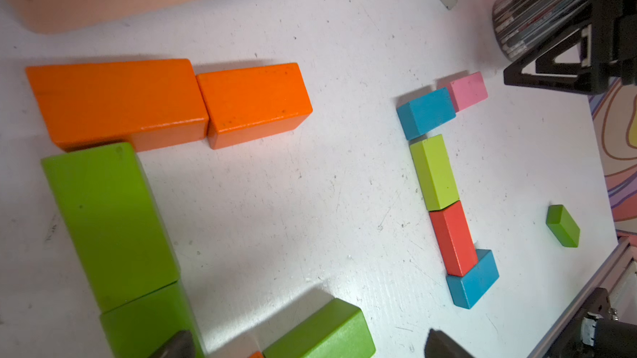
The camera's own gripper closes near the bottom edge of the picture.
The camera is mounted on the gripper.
Align with the blue block at pixel (x=469, y=286): left or right?
Answer:
right
how much to move the arm left or right and up or down so it lines up with the green block at pixel (x=316, y=356)
Answer:
right: 0.6cm / down: 3.9cm
Distance from the jaw tips to the blue block at pixel (x=469, y=286) along the approach axis?
Answer:
10.4cm
From the jaws, how far left or right is the orange block at pixel (x=136, y=102)?
Answer:
left: 7.3cm
Does the hand have to go higher or lower in its camera image to point at the orange block at pixel (x=136, y=102)?
Answer:
up
How far must you still advance to be level with the orange block at pixel (x=136, y=102)?
Answer:
4.9cm
